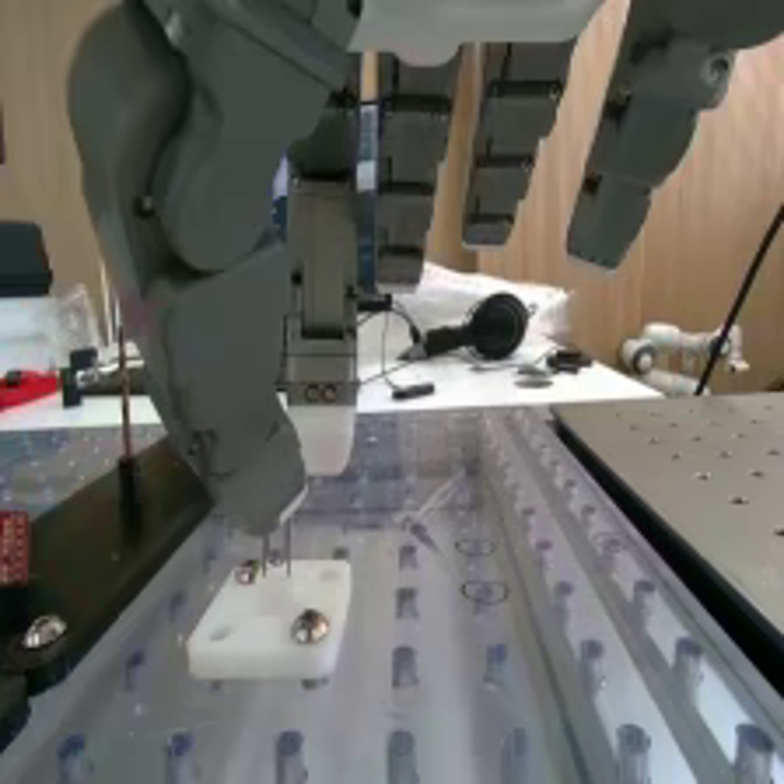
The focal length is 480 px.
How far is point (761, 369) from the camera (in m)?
2.679
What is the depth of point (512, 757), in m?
0.100
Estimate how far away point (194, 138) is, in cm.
6.0
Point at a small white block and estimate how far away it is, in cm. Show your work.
Pixel: (246, 635)
Edge pixels: (204, 619), (344, 619)
Span in the image = 344 - 204 = 140 px
Actual span ~ 3.9 cm
Depth = focal length * actual span / span in the image = 480 * 3.9 / 140 = 13.4 cm
